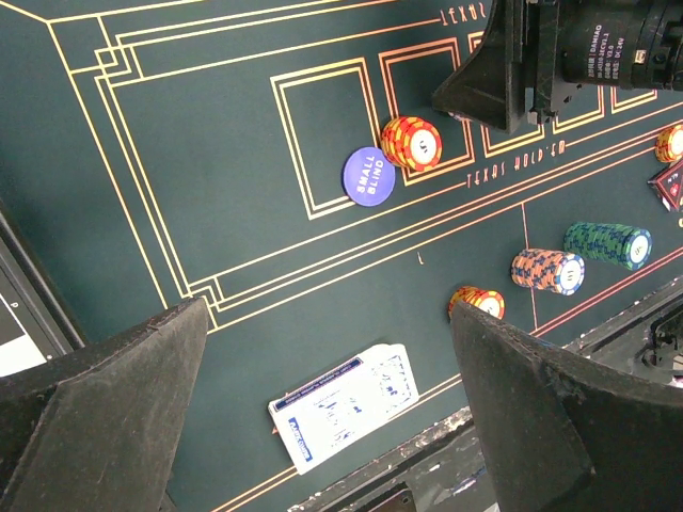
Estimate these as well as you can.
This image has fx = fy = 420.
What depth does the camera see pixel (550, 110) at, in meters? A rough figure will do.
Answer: 0.27 m
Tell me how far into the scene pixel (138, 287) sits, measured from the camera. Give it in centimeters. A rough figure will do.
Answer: 29 cm
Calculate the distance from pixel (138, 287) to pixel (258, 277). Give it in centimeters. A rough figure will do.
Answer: 9 cm
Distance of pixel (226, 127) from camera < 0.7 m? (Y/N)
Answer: Y
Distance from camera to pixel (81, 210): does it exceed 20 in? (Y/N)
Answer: N
